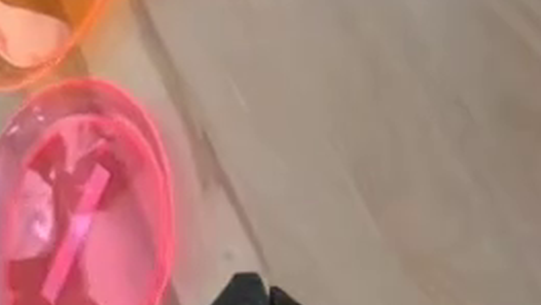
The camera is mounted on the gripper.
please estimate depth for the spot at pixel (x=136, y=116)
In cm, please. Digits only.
31.8
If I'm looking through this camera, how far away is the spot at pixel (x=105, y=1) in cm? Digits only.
34.6
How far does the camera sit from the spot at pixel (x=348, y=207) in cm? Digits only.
24.9
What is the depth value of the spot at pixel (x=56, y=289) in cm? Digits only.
32.6
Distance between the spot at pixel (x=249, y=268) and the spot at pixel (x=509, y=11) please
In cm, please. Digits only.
13.2
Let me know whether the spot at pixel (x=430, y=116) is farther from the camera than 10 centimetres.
Yep
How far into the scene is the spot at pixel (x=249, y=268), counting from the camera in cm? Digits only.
26.7
